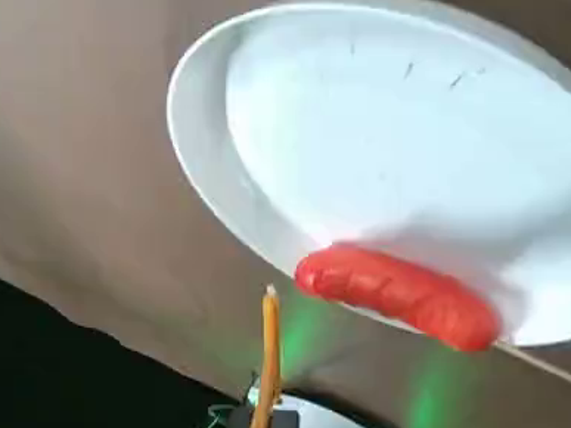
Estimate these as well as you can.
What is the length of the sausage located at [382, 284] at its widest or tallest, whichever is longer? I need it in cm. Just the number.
9.5
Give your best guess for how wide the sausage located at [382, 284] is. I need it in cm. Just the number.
2.6
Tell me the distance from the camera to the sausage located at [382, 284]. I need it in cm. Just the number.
25.7
